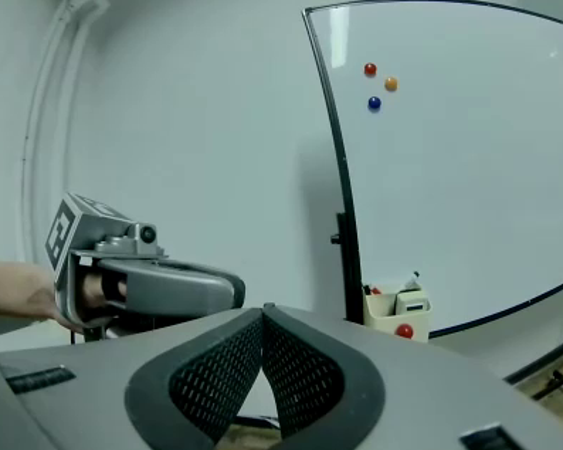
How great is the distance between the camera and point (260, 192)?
85.3 cm

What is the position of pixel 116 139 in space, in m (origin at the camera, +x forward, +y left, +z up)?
(0.950, 0.928, 0.461)

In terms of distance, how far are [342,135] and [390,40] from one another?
11.19 inches

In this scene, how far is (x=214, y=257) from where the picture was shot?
2.895 feet

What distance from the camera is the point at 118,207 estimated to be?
95.3cm

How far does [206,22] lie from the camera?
2.843 ft

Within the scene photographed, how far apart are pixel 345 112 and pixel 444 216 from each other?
1.006 ft

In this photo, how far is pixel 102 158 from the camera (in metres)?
0.965

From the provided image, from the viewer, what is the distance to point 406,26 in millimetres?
363

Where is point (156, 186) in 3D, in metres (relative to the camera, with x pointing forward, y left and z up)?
(0.918, 0.598, 0.174)

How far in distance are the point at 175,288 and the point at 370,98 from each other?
0.490 meters

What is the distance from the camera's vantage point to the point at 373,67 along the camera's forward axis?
39.0cm

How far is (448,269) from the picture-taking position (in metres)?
0.409

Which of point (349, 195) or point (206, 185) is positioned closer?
point (349, 195)

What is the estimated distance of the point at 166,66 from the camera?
903mm

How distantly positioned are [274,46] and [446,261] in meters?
1.101

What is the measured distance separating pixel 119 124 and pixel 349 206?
4.238 ft

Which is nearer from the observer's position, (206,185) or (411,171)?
(411,171)

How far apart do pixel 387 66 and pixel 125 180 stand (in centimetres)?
121.3

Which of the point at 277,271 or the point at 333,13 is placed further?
the point at 277,271

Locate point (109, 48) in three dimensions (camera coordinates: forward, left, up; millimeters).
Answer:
(963, 1246, 1253)
